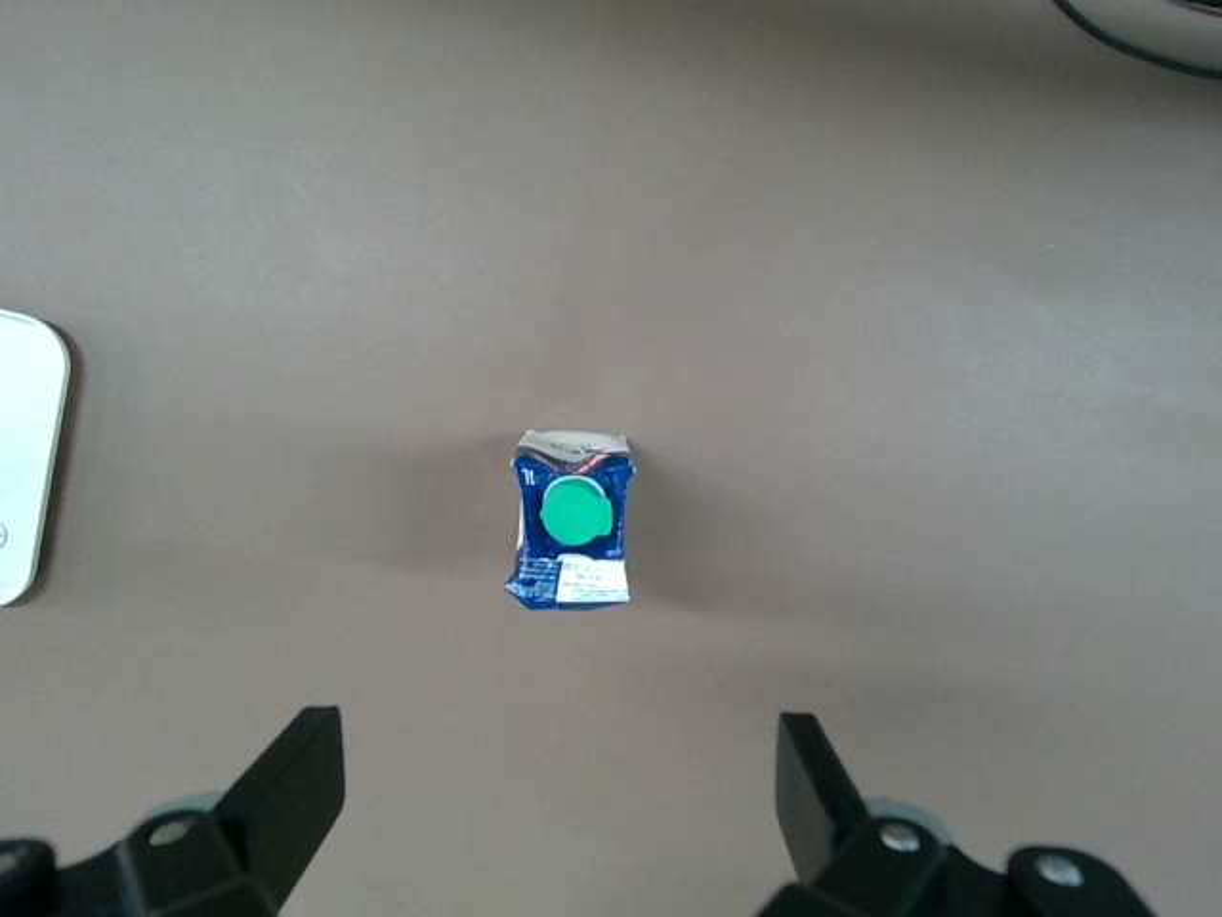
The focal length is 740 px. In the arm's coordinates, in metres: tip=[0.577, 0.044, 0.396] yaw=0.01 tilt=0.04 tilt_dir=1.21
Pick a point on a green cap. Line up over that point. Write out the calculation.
Green cap: at (575, 514)
Where the gripper would land: (583, 553)
Gap right in the image ~ -0.004 m
Gap up in the image ~ 0.019 m
Image right, in the arm's axes = (cos(yaw), sin(yaw)) = (cos(0.01), sin(0.01)) = (1.000, 0.010)
Image up, in the arm's axes = (-sin(yaw), cos(yaw)) = (-0.010, 1.000)
Move = gap right * image right + gap up * image up = -0.004 * (1.000, 0.010) + 0.019 * (-0.010, 1.000) = (-0.004, 0.019) m
Target = tip + move = (0.577, 0.044) + (-0.004, 0.019) = (0.573, 0.063) m
Distance to move = sqrt((-0.004)**2 + 0.019**2) = 0.019 m
Lined up before the move (within 0.02 m)? 0.019 < 0.02, so yes
